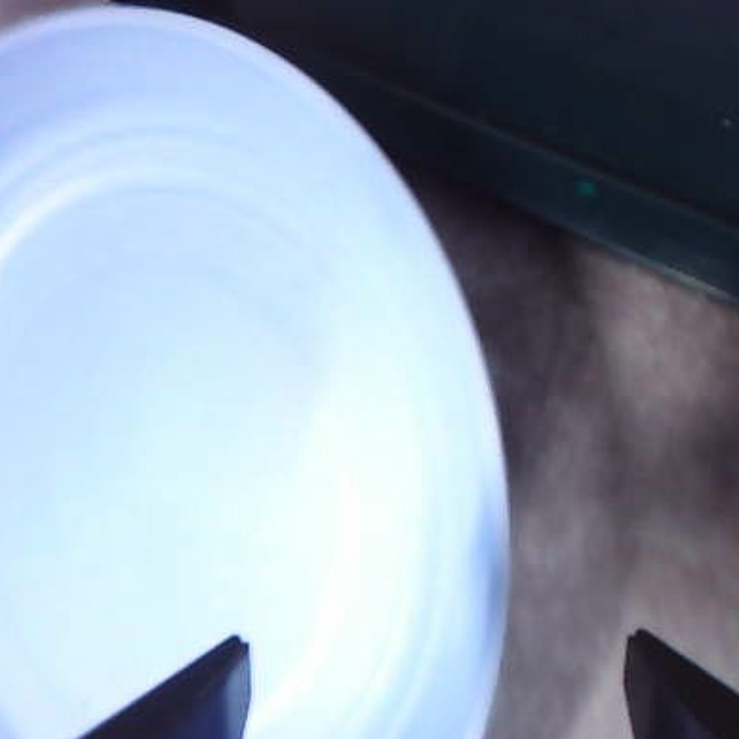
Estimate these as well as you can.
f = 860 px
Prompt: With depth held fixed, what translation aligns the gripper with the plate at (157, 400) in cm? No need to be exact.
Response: 6 centimetres left, then 1 centimetre up

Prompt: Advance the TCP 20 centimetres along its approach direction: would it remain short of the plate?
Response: no

